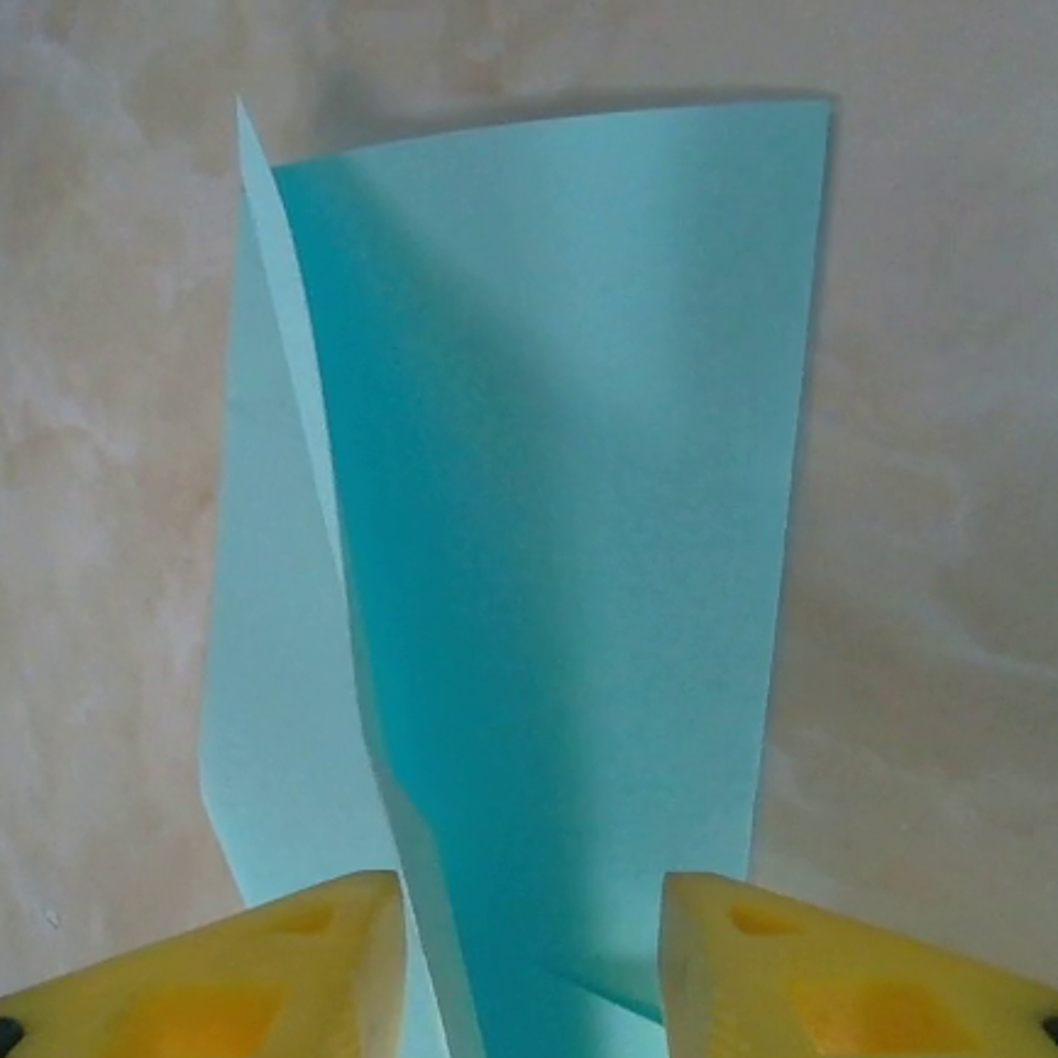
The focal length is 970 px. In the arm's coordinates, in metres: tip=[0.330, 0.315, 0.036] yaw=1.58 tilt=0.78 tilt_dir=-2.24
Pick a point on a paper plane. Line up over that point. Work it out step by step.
Paper plane: at (553, 499)
Spot straight below the gripper: (651, 862)
Gap right in the image ~ -0.013 m
Gap up in the image ~ 0.043 m
Image right, in the arm's axes = (cos(yaw), sin(yaw)) = (cos(1.58), sin(1.58)) = (-0.009, 1.000)
Image up, in the arm's axes = (-sin(yaw), cos(yaw)) = (-1.000, -0.009)
Move = gap right * image right + gap up * image up = -0.013 * (-0.009, 1.000) + 0.043 * (-1.000, -0.009) = (-0.043, -0.013) m
Goal = tip + move = (0.330, 0.315) + (-0.043, -0.013) = (0.287, 0.302) m
Length of the move = sqrt((-0.043)**2 + (-0.013)**2) = 0.045 m
Lined up before the move (within 0.02 m)? 0.045 >= 0.02, so no
